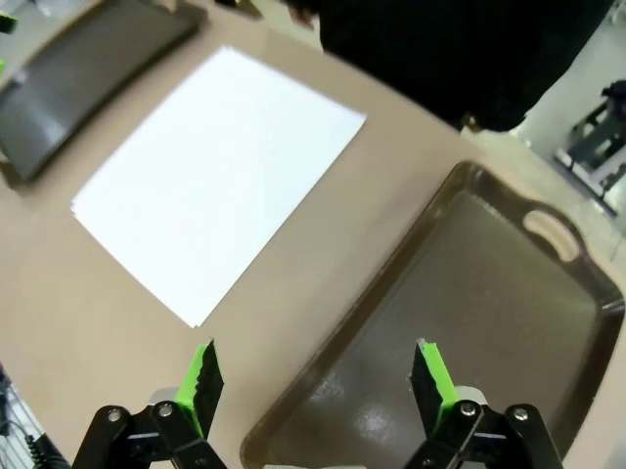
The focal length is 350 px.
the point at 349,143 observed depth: 39.1 cm
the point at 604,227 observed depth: 141.5 cm
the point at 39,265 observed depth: 33.8 cm
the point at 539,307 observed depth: 33.0 cm
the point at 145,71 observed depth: 42.9 cm
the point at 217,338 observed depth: 32.2 cm
